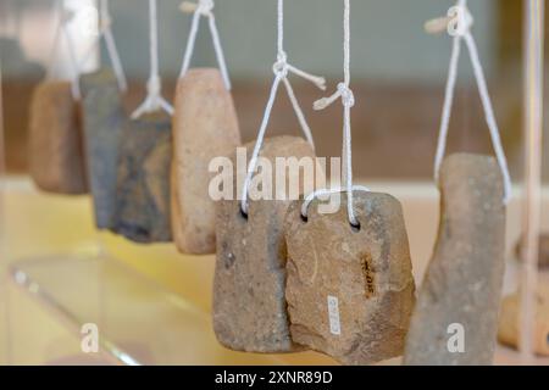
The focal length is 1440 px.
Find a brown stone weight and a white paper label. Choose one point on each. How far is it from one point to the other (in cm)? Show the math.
Brown stone weight: pixel (255, 263), depth ≈ 71.5 cm
White paper label: pixel (333, 316), depth ≈ 67.2 cm
Offset in the image plane ≈ 4.3 cm
Depth offset = 71.5 - 67.2 = 4.3 cm
Straight-line distance = √(offset in the image plane² + depth offset²) = √(4.3² + 4.3²) = 6.1 cm
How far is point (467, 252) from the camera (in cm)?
60.9
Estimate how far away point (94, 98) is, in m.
0.909
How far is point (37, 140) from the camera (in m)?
1.004
